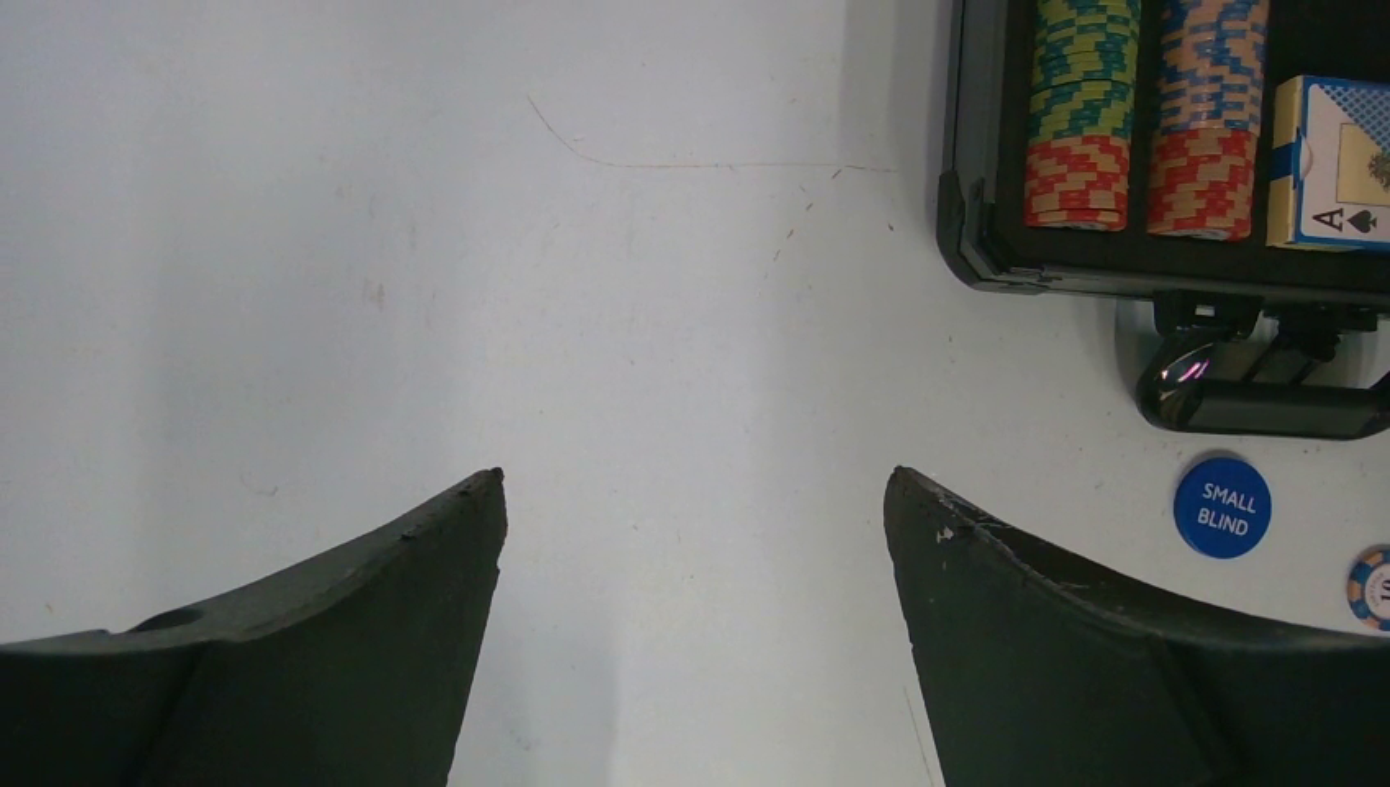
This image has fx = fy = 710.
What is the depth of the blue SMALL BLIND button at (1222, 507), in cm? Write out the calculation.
Physical size ~ 4.9 cm
Opposite edges: (1222, 458), (1222, 558)
Size in the image = 558 - 458 = 100 px
Depth = focal length * physical size / size in the image = 710 * 4.9 / 100 = 34.8 cm
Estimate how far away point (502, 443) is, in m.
0.30
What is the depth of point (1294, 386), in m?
0.32
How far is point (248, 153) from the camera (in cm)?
28.9
